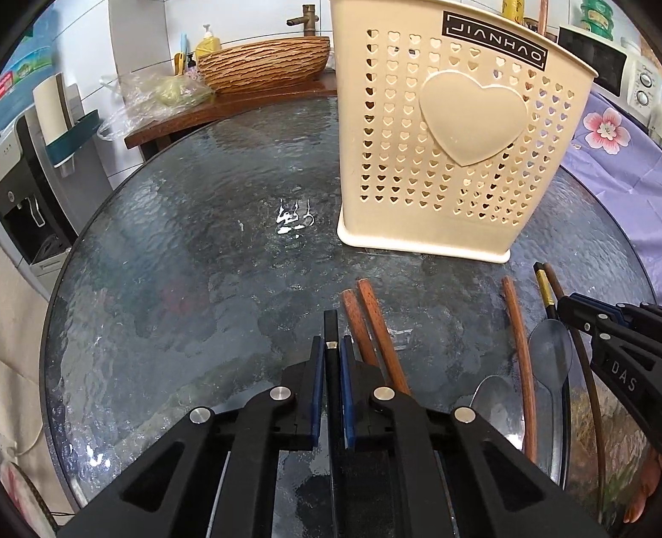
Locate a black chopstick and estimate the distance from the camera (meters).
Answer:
[331,330], 0.130 meters

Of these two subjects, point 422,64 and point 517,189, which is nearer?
point 422,64

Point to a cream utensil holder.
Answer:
(444, 131)

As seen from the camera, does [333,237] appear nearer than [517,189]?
No

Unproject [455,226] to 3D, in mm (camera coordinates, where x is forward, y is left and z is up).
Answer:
(152, -79, 28)

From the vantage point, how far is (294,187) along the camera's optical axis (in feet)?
0.752

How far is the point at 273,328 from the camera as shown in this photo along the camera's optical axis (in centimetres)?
14.0

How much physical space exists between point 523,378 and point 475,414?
0.078 meters

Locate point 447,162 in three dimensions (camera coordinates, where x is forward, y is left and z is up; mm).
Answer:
(119, -61, 56)

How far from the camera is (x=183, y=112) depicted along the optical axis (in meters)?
0.506

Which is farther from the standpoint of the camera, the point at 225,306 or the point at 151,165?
the point at 151,165

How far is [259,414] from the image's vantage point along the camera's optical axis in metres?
0.065

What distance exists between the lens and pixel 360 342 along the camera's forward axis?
129 mm

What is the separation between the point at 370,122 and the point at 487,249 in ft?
0.394

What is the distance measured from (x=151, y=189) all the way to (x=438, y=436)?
0.353m

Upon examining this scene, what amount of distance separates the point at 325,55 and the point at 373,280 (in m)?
0.707

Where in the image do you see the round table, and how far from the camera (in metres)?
(172, 254), 0.180 metres

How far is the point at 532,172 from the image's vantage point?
0.108 meters

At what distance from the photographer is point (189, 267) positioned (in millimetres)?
171

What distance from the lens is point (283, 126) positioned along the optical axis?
347 millimetres
